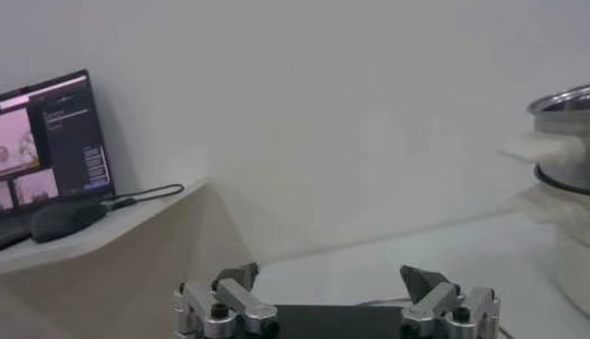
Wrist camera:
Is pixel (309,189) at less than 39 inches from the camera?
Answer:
Yes.
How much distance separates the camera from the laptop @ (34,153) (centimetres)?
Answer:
76.0 centimetres.
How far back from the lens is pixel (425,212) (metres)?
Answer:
0.665 metres.
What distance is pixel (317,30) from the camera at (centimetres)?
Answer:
65.8 centimetres.
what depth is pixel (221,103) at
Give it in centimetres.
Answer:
70.8 centimetres.
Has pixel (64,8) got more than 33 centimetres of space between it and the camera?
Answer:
Yes.
